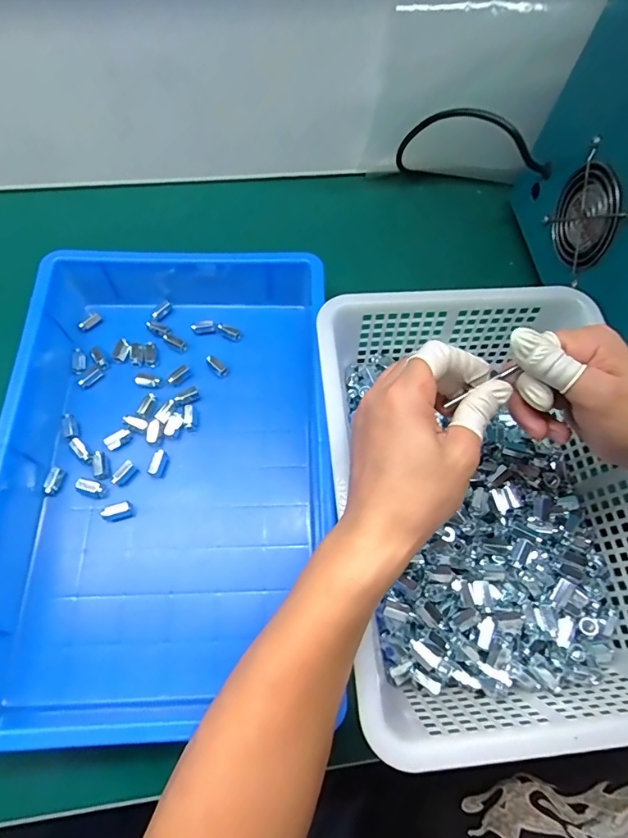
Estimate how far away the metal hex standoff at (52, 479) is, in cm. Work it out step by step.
Opposite edges: (60, 468), (47, 495)
Real span ≈ 2.5 cm
Span in the image = sqrt((60 - 47)^2 + (495 - 468)^2) = 30 px
Focal length ≈ 460 px
Distance from the camera = focal length * real span / span in the image = 460 * 2.5 / 30 = 38.3 cm
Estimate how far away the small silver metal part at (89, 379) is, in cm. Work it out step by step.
Opposite edges: (80, 386), (102, 369)
Real span ≈ 2.6 cm
Span in the image = sqrt((102 - 80)^2 + (386 - 369)^2) = 28 px
Distance from the camera = focal length * real span / span in the image = 460 * 2.6 / 28 = 42.7 cm
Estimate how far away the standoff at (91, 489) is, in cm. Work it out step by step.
Opposite edges: (75, 484), (105, 492)
Real span ≈ 2.5 cm
Span in the image = sqrt((105 - 75)^2 + (492 - 484)^2) = 31 px
Distance from the camera = focal length * real span / span in the image = 460 * 2.5 / 31 = 37.1 cm
